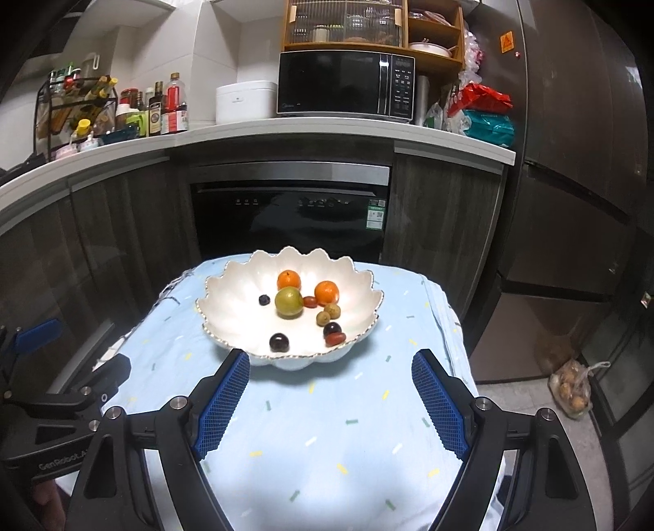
Estimate the distance from the camera to the surface at (289, 375). Use centimetres. Leave out the unit.

31.9

Between the surface at (227, 146) and the scalloped glossy white bowl at (229, 302), how far is it in centimetres? Leave out the unit.

45.1

Has the scalloped glossy white bowl at (229, 302) got more than 80 centimetres of space between it and the camera? Write 1 for yes and 0 for no.

0

What's the length of the vector from the surface at (240, 338) to the surface at (211, 313) in centimetres? Leave out the unit.

6.0

distance camera the surface at (240, 338)
Use centimetres. Leave out the unit.

35.5

